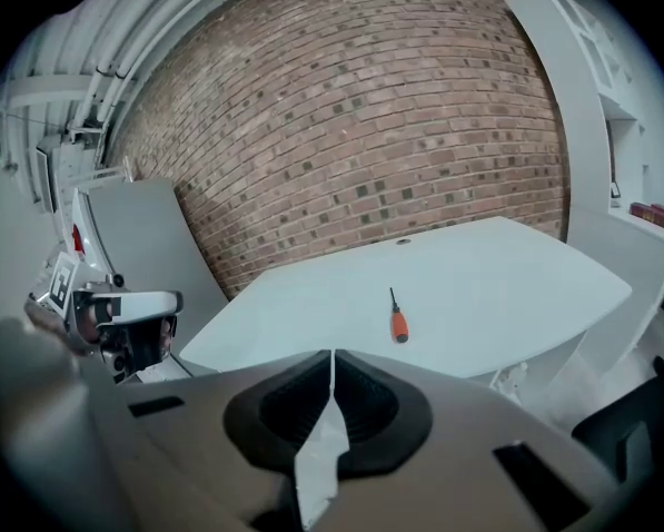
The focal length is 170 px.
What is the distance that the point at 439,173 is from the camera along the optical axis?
0.57 meters

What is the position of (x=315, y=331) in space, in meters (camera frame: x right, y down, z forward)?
(-0.037, 0.145, 0.356)

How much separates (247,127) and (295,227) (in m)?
0.55

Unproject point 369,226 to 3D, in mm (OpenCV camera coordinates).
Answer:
(168, -175, 722)

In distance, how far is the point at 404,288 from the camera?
0.38m

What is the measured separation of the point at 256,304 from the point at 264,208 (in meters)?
0.47

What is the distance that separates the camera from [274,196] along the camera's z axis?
2.423 feet

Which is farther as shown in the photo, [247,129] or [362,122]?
[247,129]

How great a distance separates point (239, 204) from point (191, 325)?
2.326 ft

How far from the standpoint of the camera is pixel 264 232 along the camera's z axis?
828 millimetres

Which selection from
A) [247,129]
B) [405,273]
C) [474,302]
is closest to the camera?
[474,302]

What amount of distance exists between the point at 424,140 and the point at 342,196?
1.355 ft

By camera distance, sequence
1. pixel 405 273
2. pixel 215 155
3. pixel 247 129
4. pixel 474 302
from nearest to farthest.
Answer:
pixel 474 302 → pixel 405 273 → pixel 247 129 → pixel 215 155

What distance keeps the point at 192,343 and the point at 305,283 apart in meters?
0.46

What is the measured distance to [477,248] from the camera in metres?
0.41

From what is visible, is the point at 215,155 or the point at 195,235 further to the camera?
the point at 195,235

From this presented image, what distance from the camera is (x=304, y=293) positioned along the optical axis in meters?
0.54

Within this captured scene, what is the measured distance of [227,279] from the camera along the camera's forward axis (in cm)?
103.0

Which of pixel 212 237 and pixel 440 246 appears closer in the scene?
pixel 440 246

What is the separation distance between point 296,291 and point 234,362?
0.982 feet

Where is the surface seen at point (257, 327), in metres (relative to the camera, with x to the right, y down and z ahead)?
(-0.212, 0.175, 0.436)

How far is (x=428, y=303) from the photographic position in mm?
310

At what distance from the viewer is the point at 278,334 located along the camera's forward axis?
0.38 m
